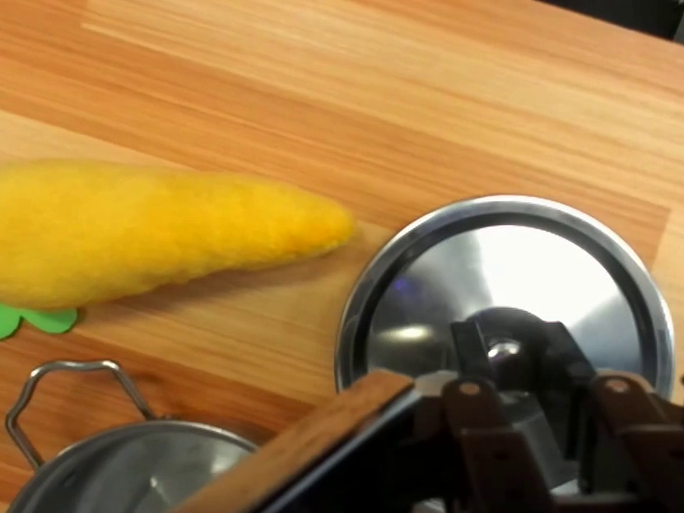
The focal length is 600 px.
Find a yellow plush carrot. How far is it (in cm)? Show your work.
Position in the image: (133, 235)
Edges: (143, 166), (157, 288)
Apparent size = √((157 − 143)² + (288 − 166)²) = 123 px
Actual size ≈ 3.4 cm
Depth = focal length × actual size ÷ apparent size = 600 × 3.4 ÷ 123 = 16.6 cm
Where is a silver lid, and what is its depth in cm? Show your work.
Position in the image: (421, 289)
Edges: (353, 289), (664, 299)
Apparent size = √((664 − 353)² + (299 − 289)²) = 311 px
Actual size ≈ 9.2 cm
Depth = focal length × actual size ÷ apparent size = 600 × 9.2 ÷ 311 = 17.7 cm
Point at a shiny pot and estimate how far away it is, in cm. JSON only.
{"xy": [126, 494], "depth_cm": 18.7}
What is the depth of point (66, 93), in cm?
18.8
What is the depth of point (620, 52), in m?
0.186
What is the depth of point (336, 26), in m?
0.187
